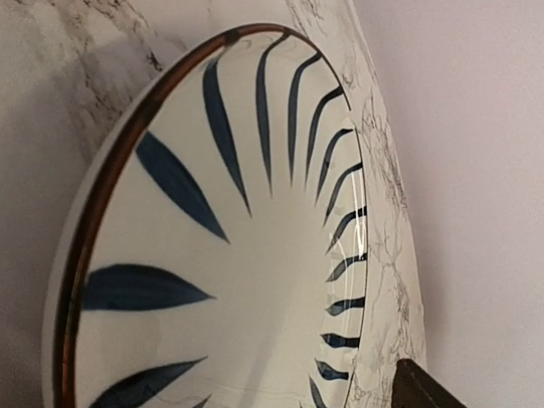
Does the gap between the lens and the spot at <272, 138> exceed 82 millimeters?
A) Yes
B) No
A)
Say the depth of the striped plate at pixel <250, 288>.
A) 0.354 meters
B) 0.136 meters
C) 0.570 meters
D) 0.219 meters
B)
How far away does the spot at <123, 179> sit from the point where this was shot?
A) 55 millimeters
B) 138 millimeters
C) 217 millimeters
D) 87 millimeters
D)
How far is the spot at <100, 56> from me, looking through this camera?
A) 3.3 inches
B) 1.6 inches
A)
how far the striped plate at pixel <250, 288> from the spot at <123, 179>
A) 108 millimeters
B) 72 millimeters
B)
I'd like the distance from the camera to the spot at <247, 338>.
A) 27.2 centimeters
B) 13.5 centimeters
B)
